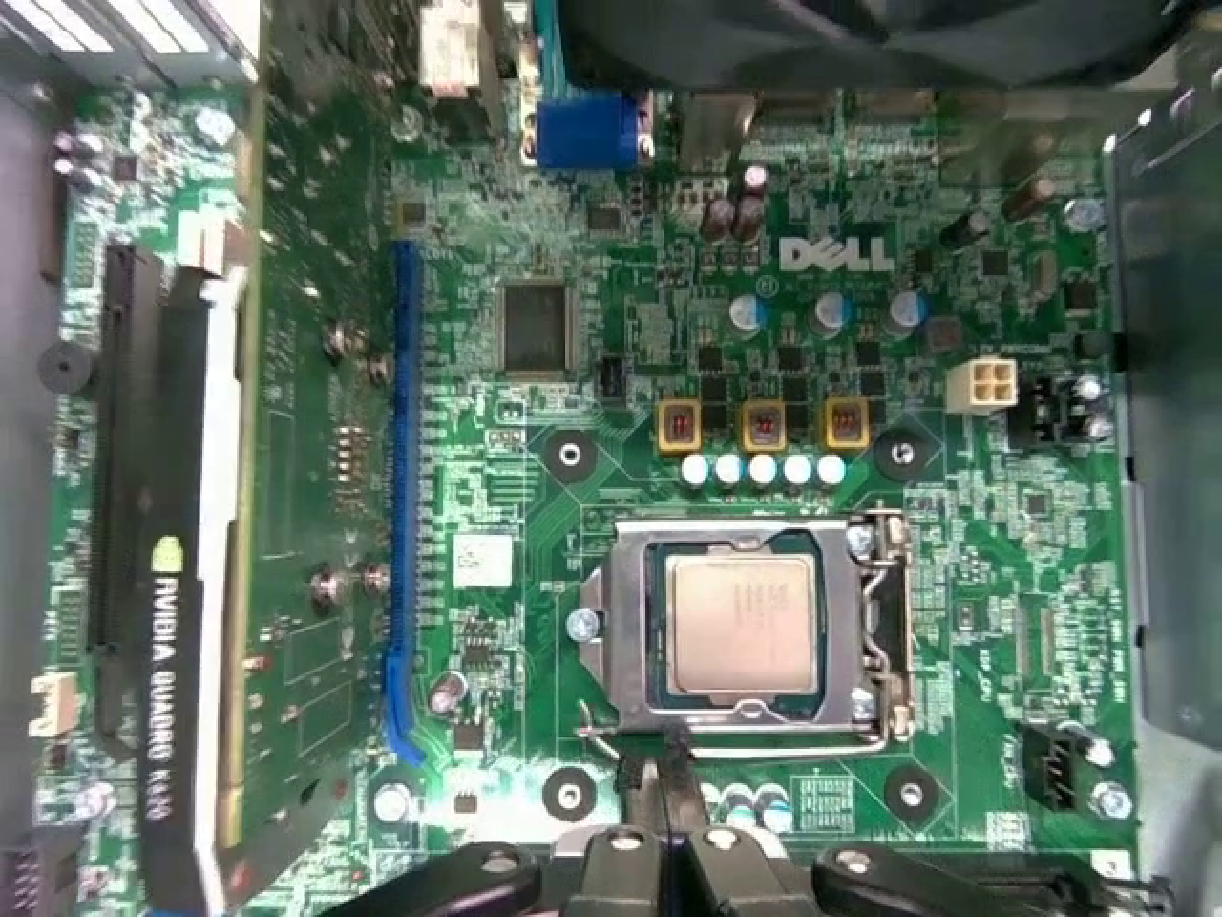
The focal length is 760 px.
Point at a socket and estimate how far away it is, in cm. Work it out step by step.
Location: (745, 627)
Edge pixels: (606, 628), (910, 621)
Size in pixels = sqrt((910 - 606)**2 + (628 - 621)**2) = 304 px
Physical size ~ 6.7 cm
Depth = focal length * physical size / size in pixels = 760 * 6.7 / 304 = 16.8 cm
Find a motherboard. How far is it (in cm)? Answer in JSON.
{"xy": [631, 383], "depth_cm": 17.3}
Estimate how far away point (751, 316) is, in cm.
16.5
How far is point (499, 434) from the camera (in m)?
0.172
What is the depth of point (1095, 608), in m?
0.168
